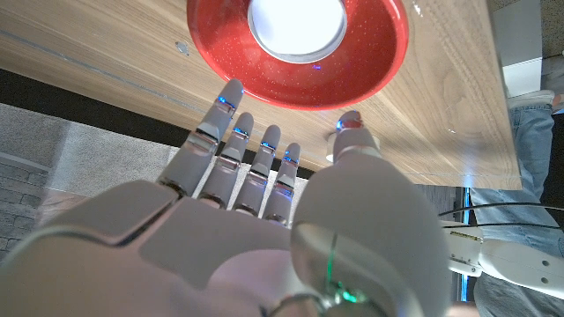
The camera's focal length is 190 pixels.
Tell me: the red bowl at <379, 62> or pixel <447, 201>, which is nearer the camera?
The red bowl at <379, 62>.
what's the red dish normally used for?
It's normally used for holding food or small items.
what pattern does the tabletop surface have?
light wood grain
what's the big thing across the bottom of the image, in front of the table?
It's a robotic hand with grey segmented fingers.
